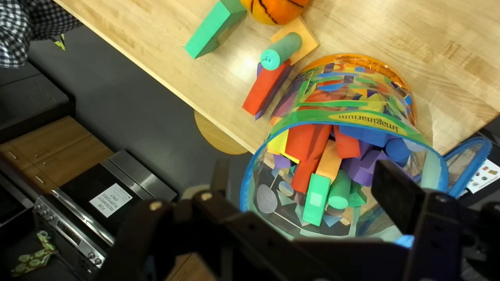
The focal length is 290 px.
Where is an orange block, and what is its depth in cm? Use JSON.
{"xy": [329, 160], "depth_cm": 55.4}
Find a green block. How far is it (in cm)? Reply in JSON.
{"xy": [316, 200], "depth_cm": 56.5}
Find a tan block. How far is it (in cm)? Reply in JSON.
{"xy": [306, 39], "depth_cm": 58.4}
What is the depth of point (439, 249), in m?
0.082
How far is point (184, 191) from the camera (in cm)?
279.6
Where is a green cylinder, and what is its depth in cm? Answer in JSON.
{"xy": [340, 190], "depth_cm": 55.5}
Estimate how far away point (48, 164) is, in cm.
237.2
